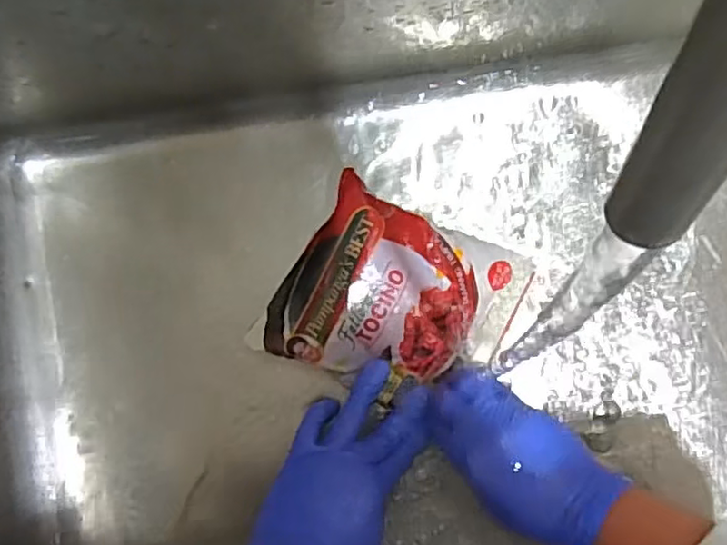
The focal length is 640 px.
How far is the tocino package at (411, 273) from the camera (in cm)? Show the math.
Edges: (301, 254), (497, 353)
Actual size ≈ 15.5 cm
Apparent size = √((497 - 301)² + (353 - 254)²) = 220 px
Distance = focal length · actual size / apparent size = 640 · 15.5 / 220 = 45.1 cm
